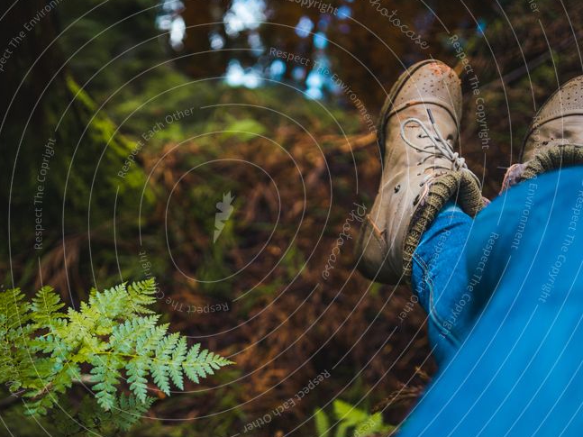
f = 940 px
The knitted sock at (436, 203) appears at a camera distance of 42.9 inches.
The tan leather boot at (415, 169) appears at a camera distance of 46.2 inches.
The green foliage at (73, 352) appears at a camera distance of 38.7 inches.
The real width of the tan leather boot at (415, 169) is roughly 4.9 inches.
The longest measurement of the tan leather boot at (415, 169) is around 11.2 inches.
